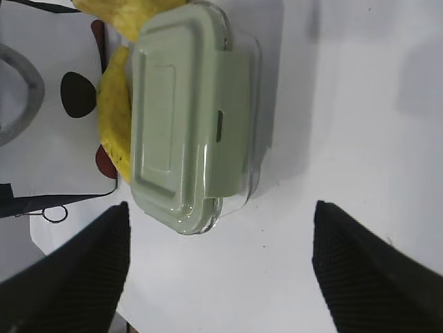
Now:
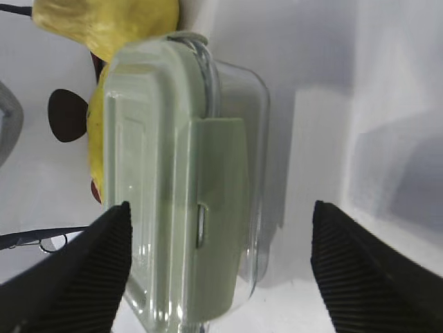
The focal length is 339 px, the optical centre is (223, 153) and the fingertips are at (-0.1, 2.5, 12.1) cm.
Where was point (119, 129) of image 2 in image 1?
[148, 76]
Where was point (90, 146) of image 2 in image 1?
[100, 118]
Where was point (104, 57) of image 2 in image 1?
[126, 34]
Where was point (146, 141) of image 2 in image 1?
[175, 79]
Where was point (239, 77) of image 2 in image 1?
[242, 37]
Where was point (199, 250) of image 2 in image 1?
[218, 143]
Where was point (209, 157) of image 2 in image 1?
[226, 79]
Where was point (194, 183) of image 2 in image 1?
[215, 95]
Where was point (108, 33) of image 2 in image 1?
[134, 12]
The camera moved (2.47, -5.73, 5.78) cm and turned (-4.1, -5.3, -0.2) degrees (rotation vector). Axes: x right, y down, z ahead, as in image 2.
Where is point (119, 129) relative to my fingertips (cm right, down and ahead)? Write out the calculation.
In image 1: (148, 76)
Lens distortion: small
With the camera's turn undone = (148, 76) rotated by (4.1, 5.3, 0.2) degrees = (180, 51)
Disparity in y = 51 - 129 = -78 px
Pixels from centre = 51 - 153 = -102 px
Depth = (focal length * move down - pixels from centre * move ahead) / disparity = (339 * (-5.73) - (-102) * 5.78) / (-78) = (-1942.47 - (-589.56)) / (-78) = -1352.91 / (-78) = 17.3 cm
Right of the camera = (x - centre x) * depth / focal length = (119 - 223) * 17.3 / 339 = -5.3 cm
Down from the camera = (y - centre y) * depth / focal length = (129 - 153) * 17.3 / 339 = -1.2 cm
From the fingertips = (right, down, depth) - fingertips = (-5.3, -1.2, 17.3) - (-0.1, 2.5, 12.1) = (-5.2, -3.7, 5.2) cm
Would the fingertips close on that exact spot? no
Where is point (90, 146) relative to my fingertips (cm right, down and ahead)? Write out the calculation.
In image 1: (100, 118)
Lens distortion: small
With the camera's turn undone = (100, 118) rotated by (4.1, 5.3, 0.2) degrees = (134, 94)
Disparity in y = 94 - 146 = -52 px
Pixels from centre = 94 - 153 = -59 px
Depth = (focal length * move down - pixels from centre * move ahead) / disparity = (339 * (-5.73) - (-59) * 5.78) / (-52) = (-1942.47 - (-341.02)) / (-52) = -1601.45 / (-52) = 30.8 cm
Right of the camera = (x - centre x) * depth / focal length = (90 - 223) * 30.8 / 339 = -12.1 cm
Down from the camera = (y - centre y) * depth / focal length = (146 - 153) * 30.8 / 339 = -0.6 cm
From the fingertips = (right, down, depth) - fingertips = (-12.1, -0.6, 30.8) - (-0.1, 2.5, 12.1) = (-12.0, -3.1, 18.7) cm
Would the fingertips close on that exact spot? no
